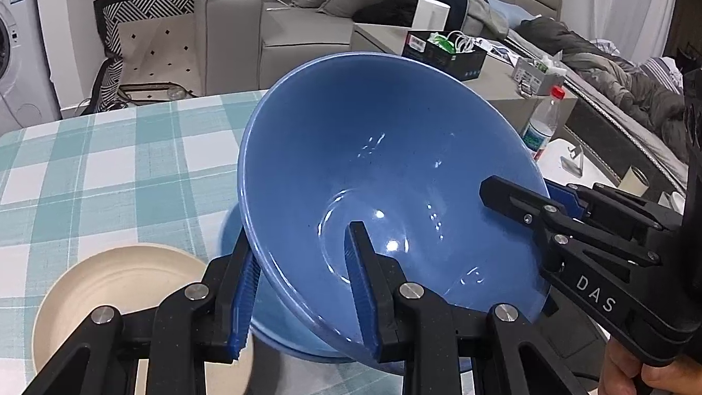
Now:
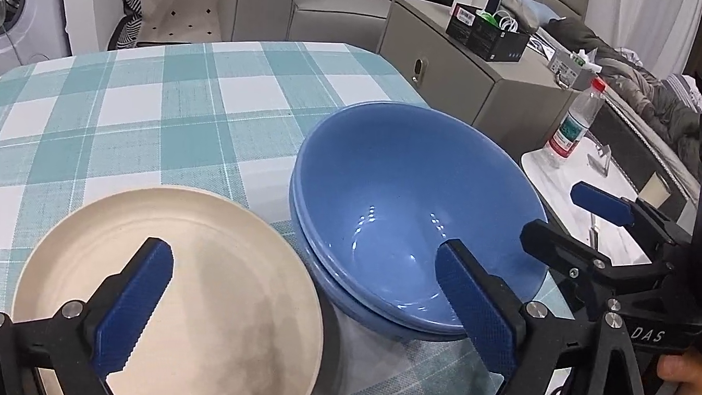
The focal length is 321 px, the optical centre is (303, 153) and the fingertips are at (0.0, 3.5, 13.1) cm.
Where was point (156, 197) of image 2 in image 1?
[133, 252]
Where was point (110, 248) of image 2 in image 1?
[100, 295]
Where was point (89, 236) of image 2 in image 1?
[84, 286]
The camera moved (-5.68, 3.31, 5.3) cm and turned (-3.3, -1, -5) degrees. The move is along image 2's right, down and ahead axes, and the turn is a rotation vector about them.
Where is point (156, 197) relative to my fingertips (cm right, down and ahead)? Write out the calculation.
Same point in image 1: (133, 252)
Lens distortion: too large to triangulate
Depth by eye: about 22.4 cm
Right of the camera: about -11.2 cm
Down from the camera: about 3.3 cm
Offset = (right, down, depth) - fingertips = (-11.2, 3.3, 22.4) - (0.0, 3.5, 13.1) = (-11.2, -0.2, 9.3) cm
Is that point where the fingertips would close? no
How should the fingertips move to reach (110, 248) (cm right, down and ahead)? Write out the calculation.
Same point in image 1: (100, 295)
Lens distortion: too large to triangulate
Depth by eye: about 19.9 cm
Right of the camera: about -14.4 cm
Down from the camera: about 7.1 cm
Offset = (right, down, depth) - fingertips = (-14.4, 7.1, 19.9) - (0.0, 3.5, 13.1) = (-14.4, 3.6, 6.8) cm
Is that point where the fingertips would close? no
